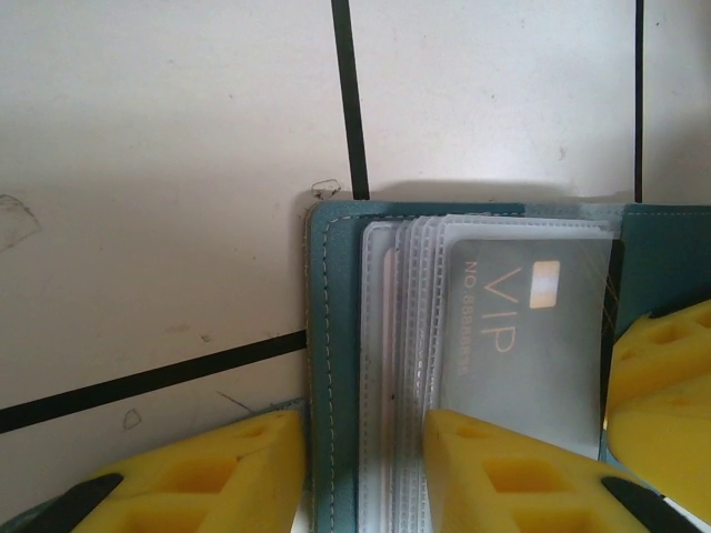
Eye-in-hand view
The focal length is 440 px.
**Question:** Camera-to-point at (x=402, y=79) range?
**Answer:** Approximately 96 mm

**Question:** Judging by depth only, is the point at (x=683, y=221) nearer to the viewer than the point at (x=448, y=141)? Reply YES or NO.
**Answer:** NO

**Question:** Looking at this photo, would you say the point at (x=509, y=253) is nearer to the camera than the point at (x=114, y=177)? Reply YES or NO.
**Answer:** NO

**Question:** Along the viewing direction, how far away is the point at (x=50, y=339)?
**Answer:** Approximately 72 mm

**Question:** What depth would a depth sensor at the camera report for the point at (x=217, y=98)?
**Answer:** Approximately 79 mm

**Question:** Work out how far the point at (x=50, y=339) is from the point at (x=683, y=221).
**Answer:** Approximately 167 mm

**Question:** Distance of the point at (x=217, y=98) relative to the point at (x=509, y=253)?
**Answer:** Approximately 67 mm

